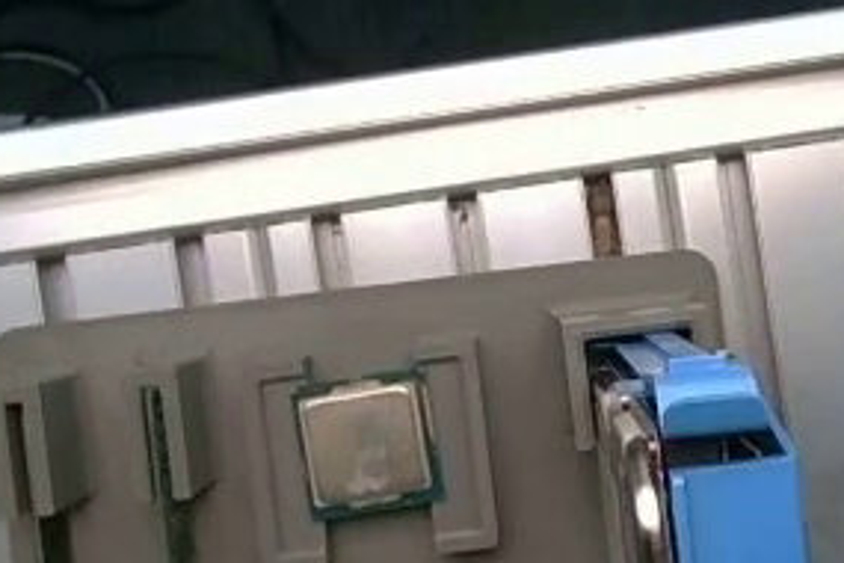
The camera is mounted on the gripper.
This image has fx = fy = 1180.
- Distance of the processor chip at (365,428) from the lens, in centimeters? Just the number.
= 32.2
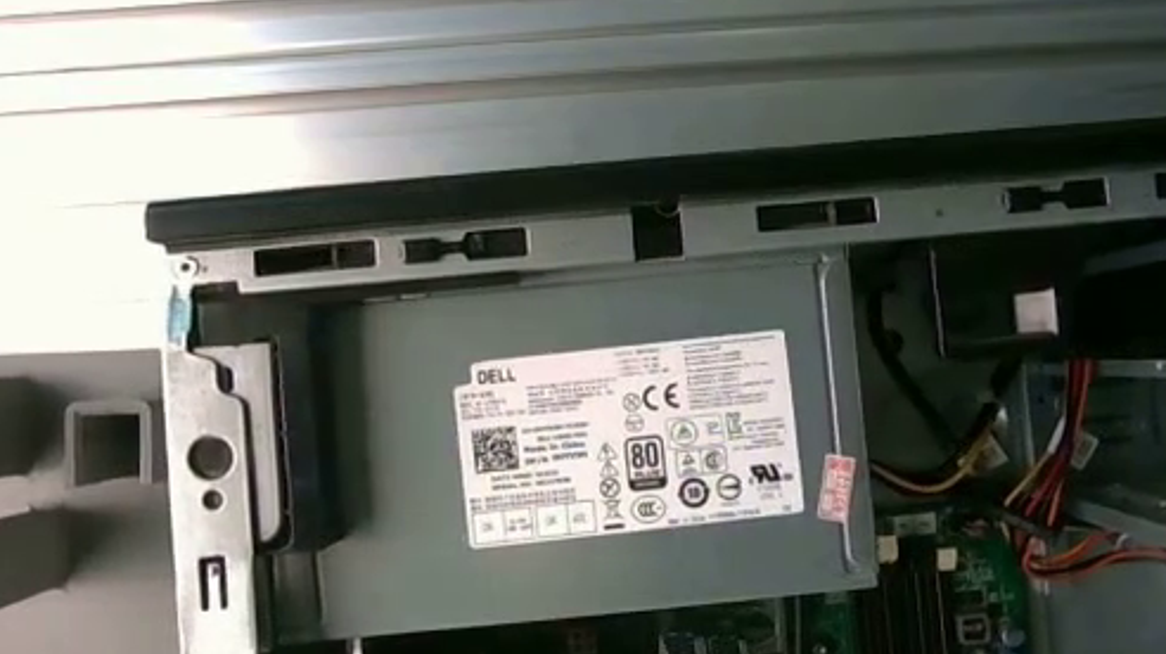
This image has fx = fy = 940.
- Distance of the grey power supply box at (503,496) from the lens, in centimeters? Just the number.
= 21.6
